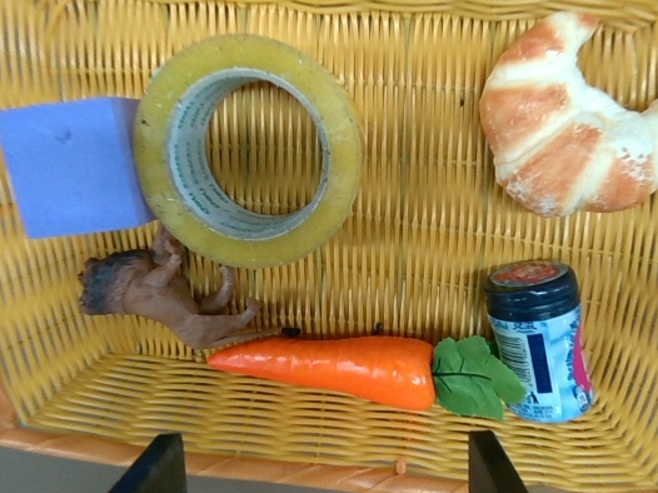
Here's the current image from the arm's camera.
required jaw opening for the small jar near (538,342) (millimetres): 41
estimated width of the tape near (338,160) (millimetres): 111
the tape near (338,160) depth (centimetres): 23.0
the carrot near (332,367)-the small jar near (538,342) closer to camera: small jar
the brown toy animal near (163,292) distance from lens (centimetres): 28.0
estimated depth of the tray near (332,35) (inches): 10.2
